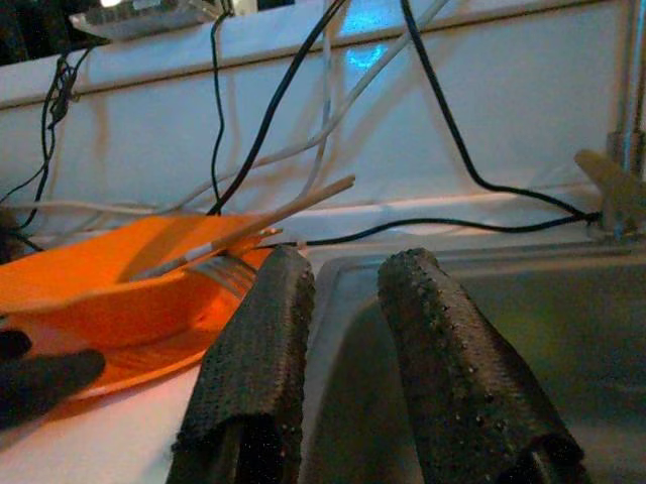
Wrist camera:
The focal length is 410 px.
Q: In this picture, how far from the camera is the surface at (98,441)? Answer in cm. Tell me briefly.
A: Estimated at 19.2 centimeters.
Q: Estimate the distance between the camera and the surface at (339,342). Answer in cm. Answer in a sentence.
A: It's roughly 26.2 centimeters from the lens.
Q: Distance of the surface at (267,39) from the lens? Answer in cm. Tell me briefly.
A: Close to 37.4 centimeters.
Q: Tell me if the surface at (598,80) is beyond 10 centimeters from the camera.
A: Yes
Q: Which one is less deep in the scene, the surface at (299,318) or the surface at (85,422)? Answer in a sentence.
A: Pretty sure it's the surface at (299,318).
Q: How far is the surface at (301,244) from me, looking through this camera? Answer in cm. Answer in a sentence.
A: It's roughly 43.5 centimeters from the lens.
